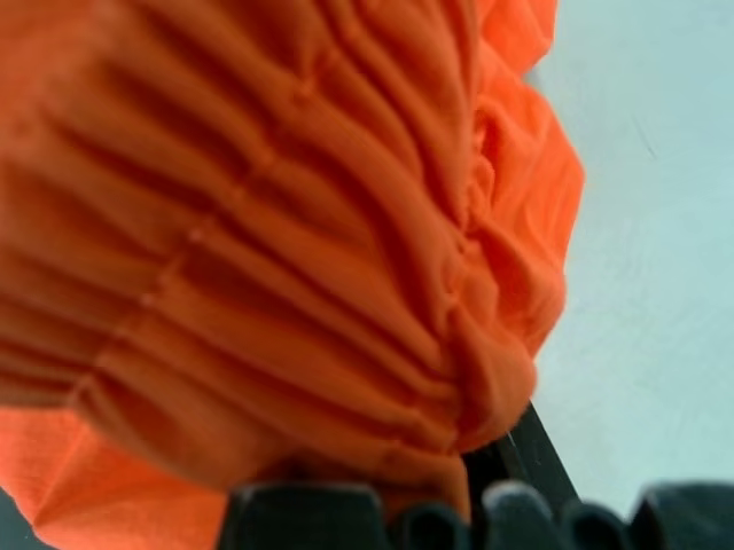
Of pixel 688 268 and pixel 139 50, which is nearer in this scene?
pixel 139 50

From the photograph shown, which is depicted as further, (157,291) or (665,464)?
(665,464)

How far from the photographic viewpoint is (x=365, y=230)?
0.240 ft

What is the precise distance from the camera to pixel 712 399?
183mm

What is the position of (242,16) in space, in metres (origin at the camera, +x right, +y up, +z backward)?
(-0.017, 0.036, -0.064)

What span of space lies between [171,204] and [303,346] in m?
0.029

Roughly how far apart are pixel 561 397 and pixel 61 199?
6.84 inches

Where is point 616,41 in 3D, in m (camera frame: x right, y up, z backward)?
(0.115, 0.105, -0.203)

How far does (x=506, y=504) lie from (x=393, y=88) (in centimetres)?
6.3

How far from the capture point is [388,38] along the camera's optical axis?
7.2cm

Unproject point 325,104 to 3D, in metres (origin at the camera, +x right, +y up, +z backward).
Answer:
(-0.006, 0.026, -0.069)

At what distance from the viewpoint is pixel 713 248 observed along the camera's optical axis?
19.4 cm

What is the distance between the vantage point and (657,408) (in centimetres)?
17.9

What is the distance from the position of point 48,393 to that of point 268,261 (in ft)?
0.147

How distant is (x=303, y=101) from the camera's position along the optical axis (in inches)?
2.68

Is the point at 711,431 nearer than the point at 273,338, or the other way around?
the point at 273,338

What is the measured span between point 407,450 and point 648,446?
0.154 meters

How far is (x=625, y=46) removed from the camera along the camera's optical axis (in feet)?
0.668

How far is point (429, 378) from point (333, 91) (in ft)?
0.158

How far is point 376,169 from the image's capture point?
72mm

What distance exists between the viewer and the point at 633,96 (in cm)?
20.0
